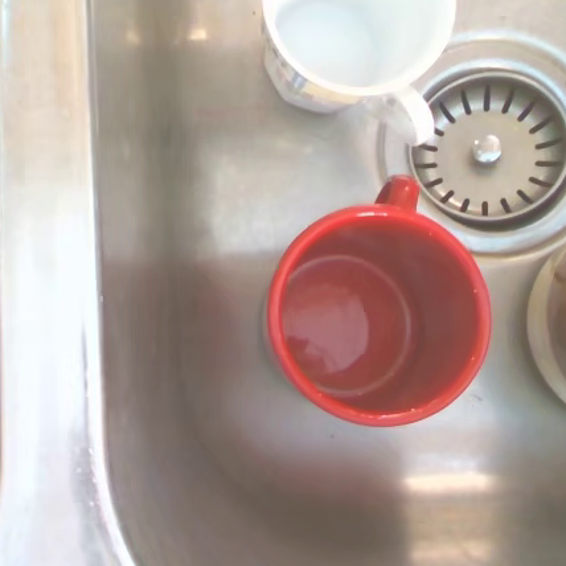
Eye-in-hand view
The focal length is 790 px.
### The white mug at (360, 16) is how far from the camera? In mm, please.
~411mm.

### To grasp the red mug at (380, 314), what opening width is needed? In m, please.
~0.093m.

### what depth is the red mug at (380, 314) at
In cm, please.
~41.6cm.

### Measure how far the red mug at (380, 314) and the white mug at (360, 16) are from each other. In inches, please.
~6.1in.

